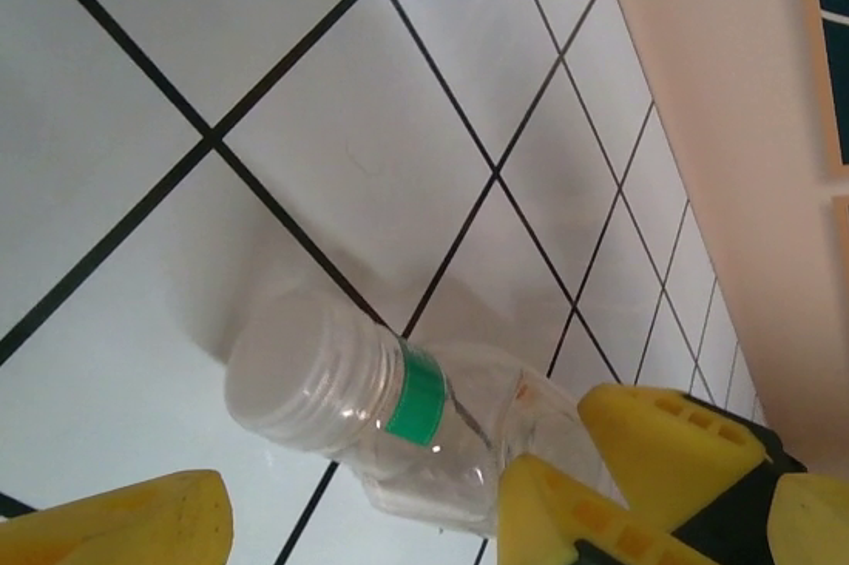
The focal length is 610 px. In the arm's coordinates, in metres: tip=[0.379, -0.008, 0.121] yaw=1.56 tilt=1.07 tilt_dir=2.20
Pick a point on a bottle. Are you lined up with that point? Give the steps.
Bottle: at (355, 399)
Where the gripper would land if it went straight down: (141, 434)
Offset right in the picture ~ 0.032 m
Offset up in the picture ~ 0.009 m
Picture right, in the arm's axes = (cos(yaw), sin(yaw)) = (cos(1.56), sin(1.56)) = (0.011, 1.000)
Picture up, in the arm's axes = (-sin(yaw), cos(yaw)) = (-1.000, 0.011)
Move = offset right * picture right + offset up * picture up = 0.032 * (0.011, 1.000) + 0.009 * (-1.000, 0.011) = (-0.009, 0.032) m
Goal = tip + move = (0.379, -0.008) + (-0.009, 0.032) = (0.370, 0.024) m
Length of the move = sqrt((-0.009)**2 + 0.032**2) = 0.033 m
Lined up (within 0.02 m)? 0.033 >= 0.02, so no
